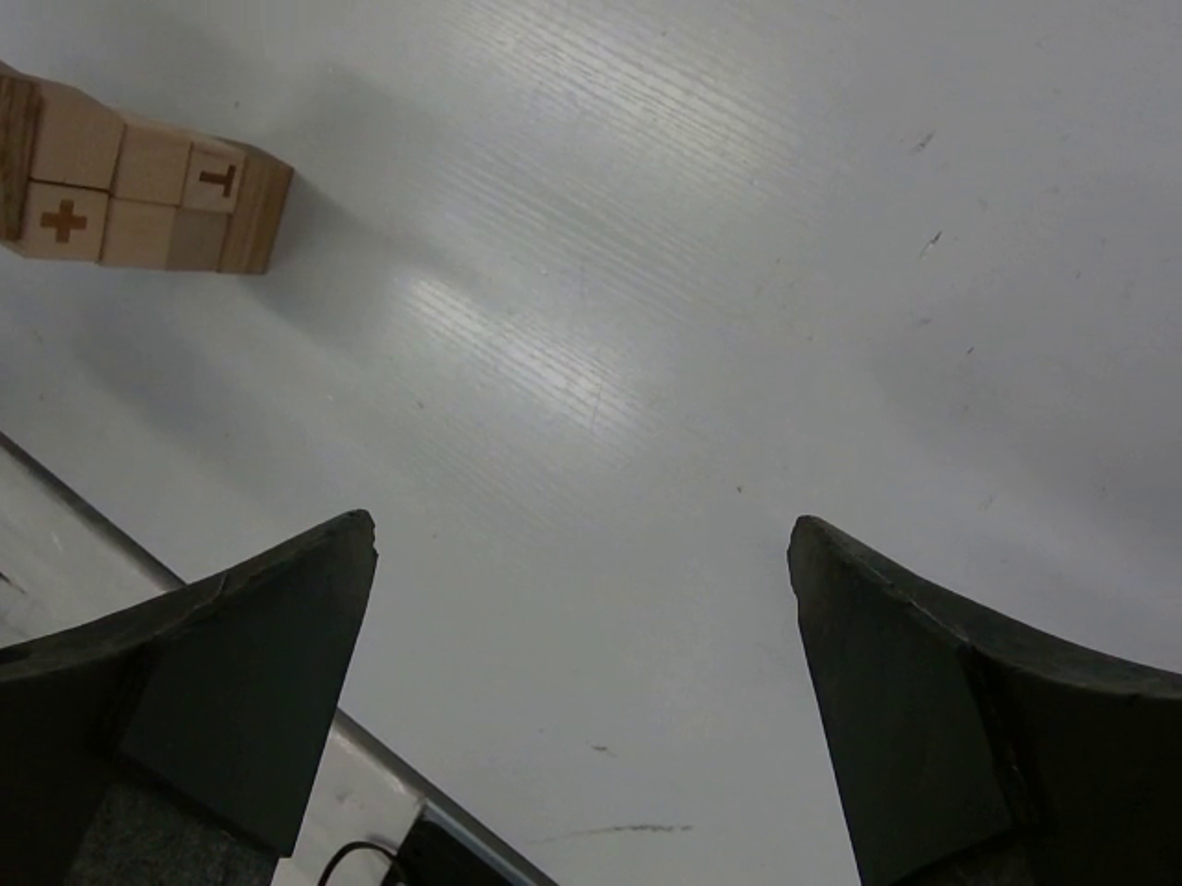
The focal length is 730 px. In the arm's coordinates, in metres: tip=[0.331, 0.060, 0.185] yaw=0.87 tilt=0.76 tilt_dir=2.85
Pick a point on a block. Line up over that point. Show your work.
Block: at (154, 155)
Going straight down, the gripper lands at: (742, 413)
Error right in the picture ≈ -0.232 m
Error up in the picture ≈ 0.106 m
Picture right, in the arm's axes = (cos(yaw), sin(yaw)) = (cos(0.87), sin(0.87)) = (0.645, 0.764)
Picture up, in the arm's axes = (-sin(yaw), cos(yaw)) = (-0.764, 0.645)
Move = error right · picture right + error up · picture up = -0.232 · (0.645, 0.764) + 0.106 · (-0.764, 0.645) = (-0.231, -0.109) m
New position = tip + move = (0.331, 0.060) + (-0.231, -0.109) = (0.100, -0.049) m
Length of the move = √((-0.231)² + (-0.109)²) = 0.255 m
Lined up before moving (within 0.02 m)? 0.255 ≥ 0.02, so no
